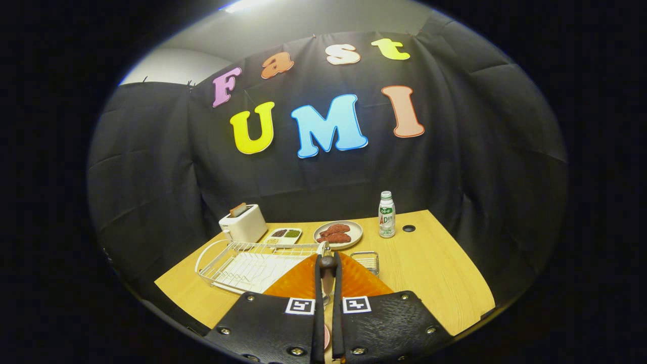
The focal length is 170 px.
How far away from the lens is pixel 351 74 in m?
0.607

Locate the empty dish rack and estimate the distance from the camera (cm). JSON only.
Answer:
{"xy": [242, 263], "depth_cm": 50.0}

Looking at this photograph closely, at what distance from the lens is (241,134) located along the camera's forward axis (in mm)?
794

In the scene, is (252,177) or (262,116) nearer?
(262,116)

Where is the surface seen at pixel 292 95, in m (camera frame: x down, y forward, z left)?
(-0.540, 0.698, 0.182)

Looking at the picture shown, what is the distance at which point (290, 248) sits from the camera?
585 mm

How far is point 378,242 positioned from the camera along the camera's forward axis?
1.736ft

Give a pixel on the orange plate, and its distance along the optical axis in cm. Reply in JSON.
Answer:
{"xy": [298, 284], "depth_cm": 8.6}

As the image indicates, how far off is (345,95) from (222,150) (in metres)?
0.790

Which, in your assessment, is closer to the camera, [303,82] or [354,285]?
[354,285]

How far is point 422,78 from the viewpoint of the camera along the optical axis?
0.528 meters

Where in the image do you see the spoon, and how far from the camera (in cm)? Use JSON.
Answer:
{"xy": [327, 270], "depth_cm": 11.0}

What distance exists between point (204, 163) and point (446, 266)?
1.347m

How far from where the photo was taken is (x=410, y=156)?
65.6 centimetres

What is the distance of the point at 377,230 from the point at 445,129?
2.023 feet

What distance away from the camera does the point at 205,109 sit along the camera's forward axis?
78.3cm

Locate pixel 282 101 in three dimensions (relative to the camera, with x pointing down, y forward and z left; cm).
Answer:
(-51.1, 71.5, 23.3)

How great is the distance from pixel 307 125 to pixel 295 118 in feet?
0.248

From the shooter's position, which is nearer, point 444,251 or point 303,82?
point 444,251

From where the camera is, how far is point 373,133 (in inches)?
25.89
